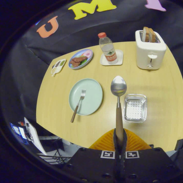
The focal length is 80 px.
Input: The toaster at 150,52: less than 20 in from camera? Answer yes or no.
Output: Yes
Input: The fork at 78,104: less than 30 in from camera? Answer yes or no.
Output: Yes
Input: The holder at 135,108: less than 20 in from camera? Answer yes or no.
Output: Yes
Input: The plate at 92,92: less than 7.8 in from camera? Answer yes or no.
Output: No
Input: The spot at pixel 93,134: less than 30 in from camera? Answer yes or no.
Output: Yes
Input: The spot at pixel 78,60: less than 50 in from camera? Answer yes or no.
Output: Yes
